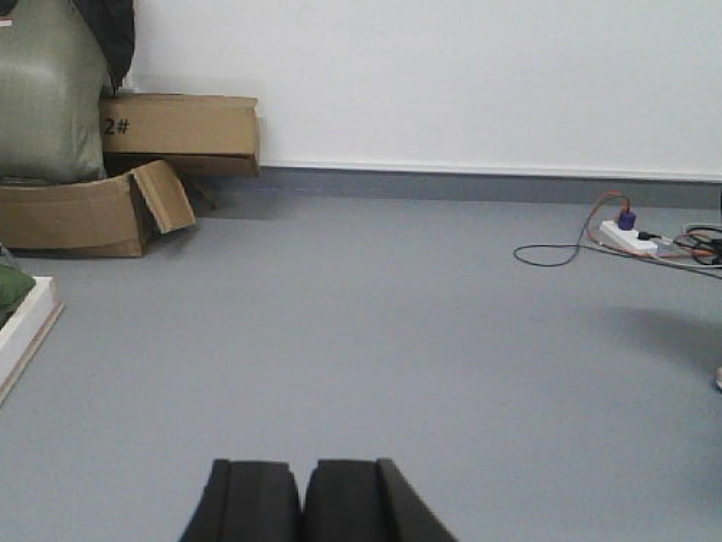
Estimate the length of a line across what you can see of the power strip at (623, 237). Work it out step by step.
Actual span ≈ 19.3 cm
Edges: (598, 229), (657, 249)
Apparent span = √((657 - 598)² + (249 - 229)²) = 62 px
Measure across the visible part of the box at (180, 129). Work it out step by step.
Actual span ≈ 24.9 cm
Edges: (179, 172), (181, 95)
Apparent span = √((181 - 179)² + (172 - 95)²) = 77 px
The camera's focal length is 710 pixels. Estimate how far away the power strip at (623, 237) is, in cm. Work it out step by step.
Distance from the camera = focal length · actual span / apparent span = 710 · 19.3 / 62 = 221.0 cm
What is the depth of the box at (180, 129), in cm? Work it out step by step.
Distance from the camera = focal length · actual span / apparent span = 710 · 24.9 / 77 = 229.6 cm
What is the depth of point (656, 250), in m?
2.27
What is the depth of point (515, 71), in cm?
237.8
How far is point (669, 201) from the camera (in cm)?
258.7
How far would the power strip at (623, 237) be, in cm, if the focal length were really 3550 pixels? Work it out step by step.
Distance from the camera = focal length · actual span / apparent span = 3550 · 19.3 / 62 = 1105.1 cm
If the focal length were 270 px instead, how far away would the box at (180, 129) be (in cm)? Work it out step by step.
Distance from the camera = focal length · actual span / apparent span = 270 · 24.9 / 77 = 87.3 cm
